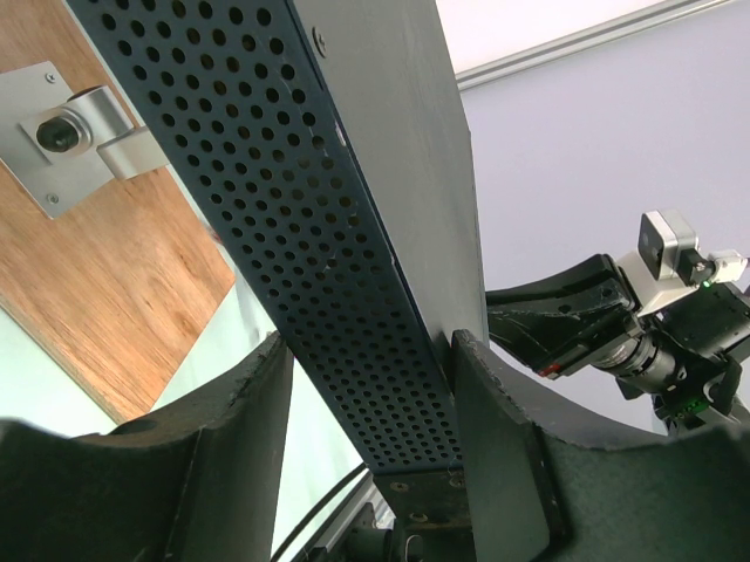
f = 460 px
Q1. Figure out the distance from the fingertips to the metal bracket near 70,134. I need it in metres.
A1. 0.303 m.

